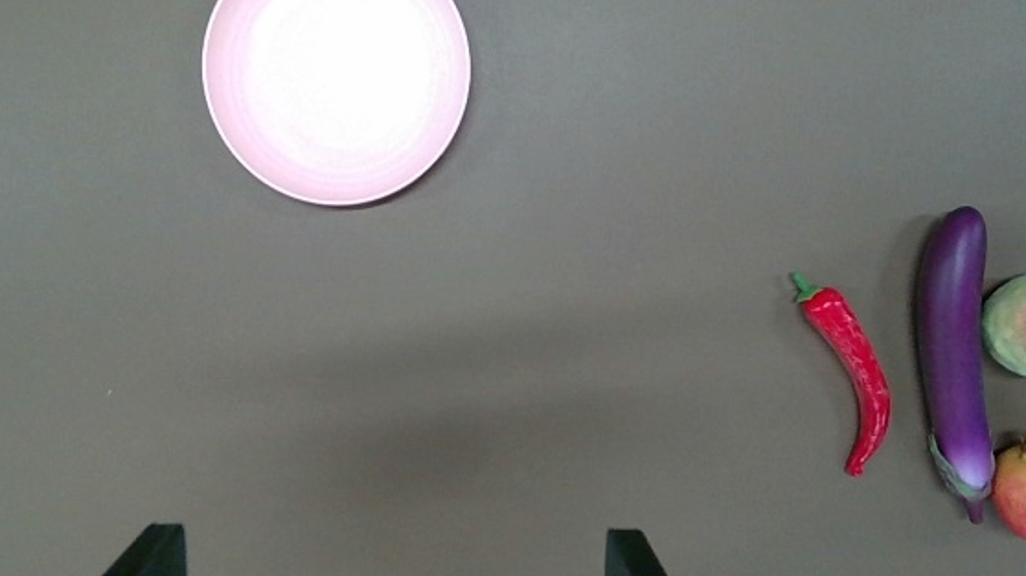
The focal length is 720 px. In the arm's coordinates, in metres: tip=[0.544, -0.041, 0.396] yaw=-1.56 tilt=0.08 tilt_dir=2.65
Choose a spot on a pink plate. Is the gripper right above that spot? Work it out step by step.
Pink plate: pixel (339, 67)
Going straight down, the gripper lands at: (449, 272)
Offset right in the image ≈ -0.080 m
Offset up in the image ≈ 0.159 m
Image right, in the arm's axes = (cos(yaw), sin(yaw)) = (cos(-1.56), sin(-1.56)) = (0.011, -1.000)
Image up, in the arm's axes = (-sin(yaw), cos(yaw)) = (1.000, 0.011)
Move = offset right · image right + offset up · image up = -0.080 · (0.011, -1.000) + 0.159 · (1.000, 0.011) = (0.158, 0.082) m
New position = tip + move = (0.544, -0.041) + (0.158, 0.082) = (0.702, 0.041) m
Distance to move = √(0.158² + 0.082²) = 0.178 m
Lined up (within 0.02 m)? 0.178 ≥ 0.02, so no
